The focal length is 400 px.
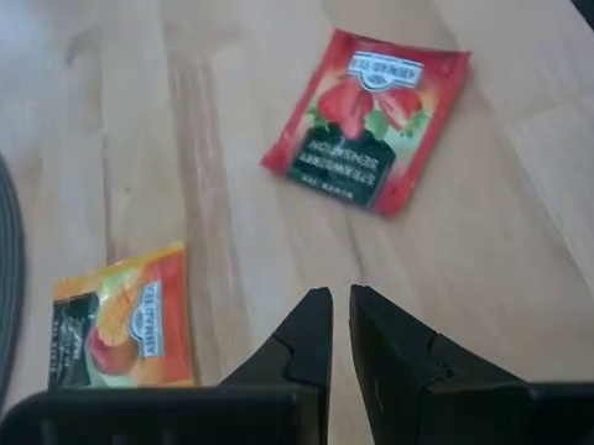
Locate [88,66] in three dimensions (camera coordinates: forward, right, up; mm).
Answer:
(256, -134, 100)

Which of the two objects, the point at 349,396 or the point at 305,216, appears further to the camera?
the point at 305,216

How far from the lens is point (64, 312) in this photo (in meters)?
0.19

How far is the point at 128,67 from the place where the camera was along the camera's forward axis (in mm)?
241

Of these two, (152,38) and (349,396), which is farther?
(152,38)

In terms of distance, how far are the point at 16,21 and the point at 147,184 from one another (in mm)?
225

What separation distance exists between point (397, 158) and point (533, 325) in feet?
0.24

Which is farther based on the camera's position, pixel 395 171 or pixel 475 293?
pixel 395 171

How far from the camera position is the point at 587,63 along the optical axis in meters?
0.14

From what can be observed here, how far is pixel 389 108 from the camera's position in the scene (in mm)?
163

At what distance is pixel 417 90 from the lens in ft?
0.53

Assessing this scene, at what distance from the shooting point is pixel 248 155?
186mm

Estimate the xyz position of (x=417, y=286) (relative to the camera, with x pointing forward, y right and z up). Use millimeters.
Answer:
(140, 42, -22)

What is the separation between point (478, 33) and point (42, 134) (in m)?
0.25

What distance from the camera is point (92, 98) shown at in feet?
0.80

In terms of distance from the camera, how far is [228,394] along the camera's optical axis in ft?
0.12

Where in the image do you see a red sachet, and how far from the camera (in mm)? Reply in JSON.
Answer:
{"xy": [369, 119], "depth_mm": 164}

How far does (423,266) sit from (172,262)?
0.349 ft
